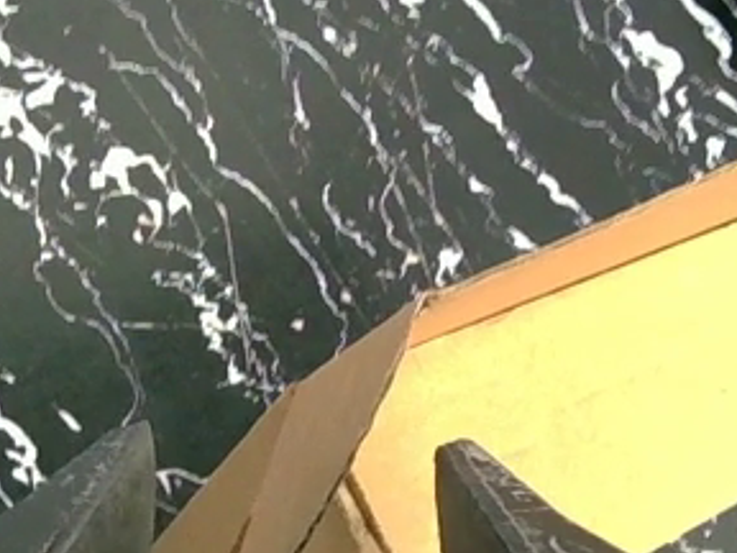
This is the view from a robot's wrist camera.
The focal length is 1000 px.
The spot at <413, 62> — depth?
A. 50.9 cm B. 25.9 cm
A.
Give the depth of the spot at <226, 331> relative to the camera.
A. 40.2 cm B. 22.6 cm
A.
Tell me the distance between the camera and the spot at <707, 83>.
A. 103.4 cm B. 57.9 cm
B.
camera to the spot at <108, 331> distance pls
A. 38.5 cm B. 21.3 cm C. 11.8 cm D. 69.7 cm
A.
